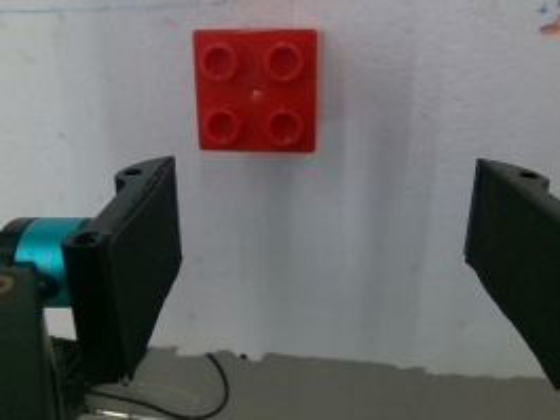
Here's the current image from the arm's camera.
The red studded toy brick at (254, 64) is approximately 3 centimeters in width.
